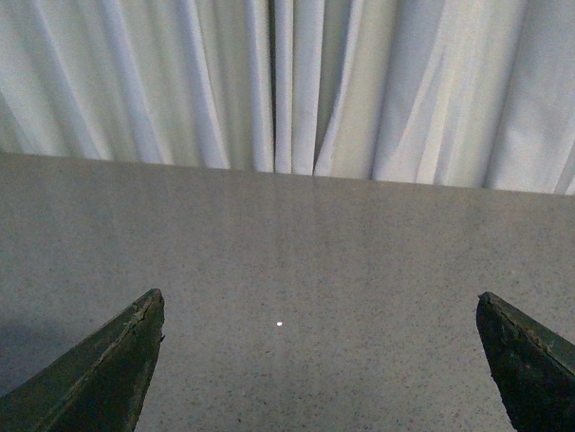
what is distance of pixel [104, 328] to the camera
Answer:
0.081 m
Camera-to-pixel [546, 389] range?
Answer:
0.075 m
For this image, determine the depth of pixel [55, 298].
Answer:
0.438 m
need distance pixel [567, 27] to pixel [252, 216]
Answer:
0.477 m
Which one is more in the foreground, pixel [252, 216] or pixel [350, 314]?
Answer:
Pixel [350, 314]
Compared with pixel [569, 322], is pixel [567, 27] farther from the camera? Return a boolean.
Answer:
True
